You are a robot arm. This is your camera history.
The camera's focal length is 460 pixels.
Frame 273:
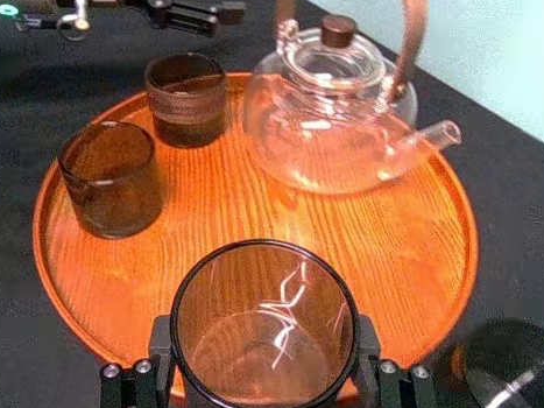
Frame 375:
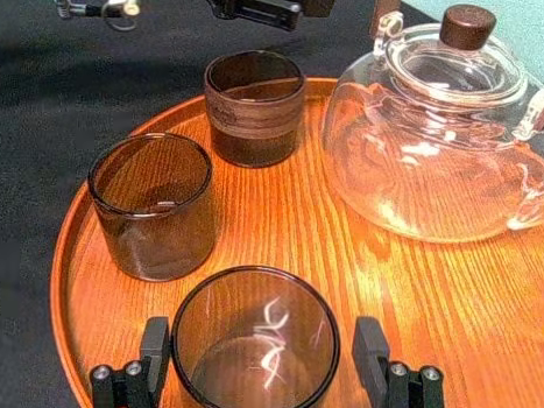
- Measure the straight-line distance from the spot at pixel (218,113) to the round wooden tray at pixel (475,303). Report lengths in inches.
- 7.7in
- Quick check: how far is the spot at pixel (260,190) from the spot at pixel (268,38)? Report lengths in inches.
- 9.3in
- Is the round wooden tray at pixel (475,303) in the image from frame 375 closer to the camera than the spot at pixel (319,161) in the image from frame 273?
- yes
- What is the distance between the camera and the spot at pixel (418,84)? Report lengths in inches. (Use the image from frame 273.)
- 20.1in
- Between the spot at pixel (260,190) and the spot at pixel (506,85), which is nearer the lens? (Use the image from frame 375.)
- the spot at pixel (506,85)
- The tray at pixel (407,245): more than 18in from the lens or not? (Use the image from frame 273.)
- no
